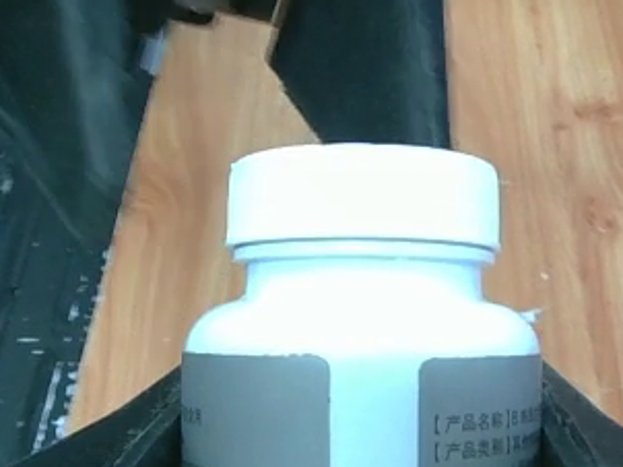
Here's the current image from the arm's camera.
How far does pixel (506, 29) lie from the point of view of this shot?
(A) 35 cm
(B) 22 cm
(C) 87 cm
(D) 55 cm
(D) 55 cm

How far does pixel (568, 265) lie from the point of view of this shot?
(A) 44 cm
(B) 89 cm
(A) 44 cm

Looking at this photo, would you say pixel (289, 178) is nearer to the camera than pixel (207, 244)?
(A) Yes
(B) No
(A) Yes

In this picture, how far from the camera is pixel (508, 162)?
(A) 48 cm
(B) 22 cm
(A) 48 cm

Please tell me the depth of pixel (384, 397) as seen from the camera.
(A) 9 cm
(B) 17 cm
(A) 9 cm

